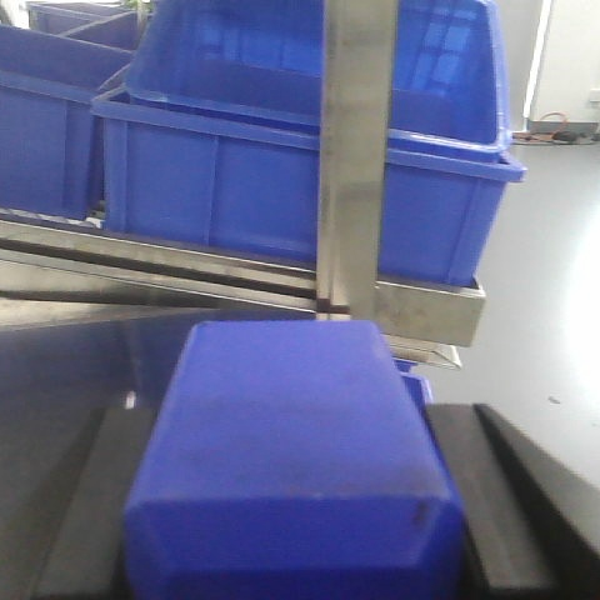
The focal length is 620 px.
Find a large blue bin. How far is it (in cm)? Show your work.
Location: (291, 481)
Opposite edges: (143, 460), (439, 460)
Size in the image = 439 − 143 = 296 px
Physical size ≈ 4.3 cm
Depth = focal length × physical size ÷ size in the image = 620 × 4.3 ÷ 296 = 9.0 cm
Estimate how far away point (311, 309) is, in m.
0.680
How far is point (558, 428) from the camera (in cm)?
159.5
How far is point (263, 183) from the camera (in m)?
0.702
